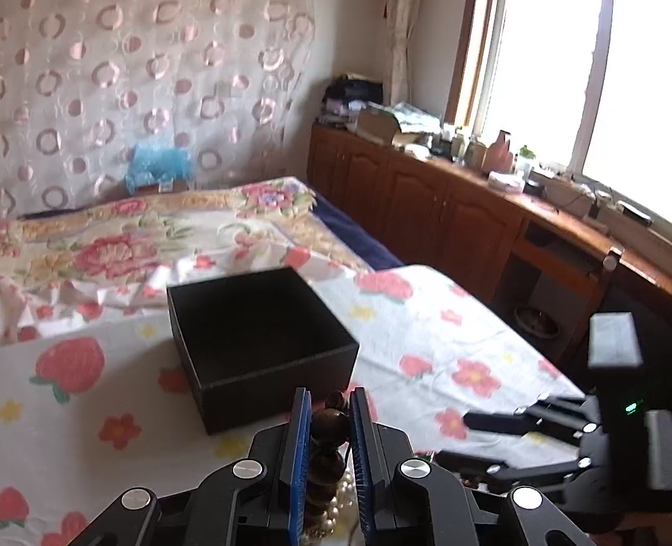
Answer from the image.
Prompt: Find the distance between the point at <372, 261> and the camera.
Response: 113.8 cm

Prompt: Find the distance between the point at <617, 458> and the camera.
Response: 13.0 cm

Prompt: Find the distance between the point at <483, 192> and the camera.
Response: 136.0 cm

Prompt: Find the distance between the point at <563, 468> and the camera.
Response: 16.3 cm

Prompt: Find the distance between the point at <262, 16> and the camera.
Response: 168.4 cm

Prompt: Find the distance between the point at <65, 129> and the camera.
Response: 140.6 cm

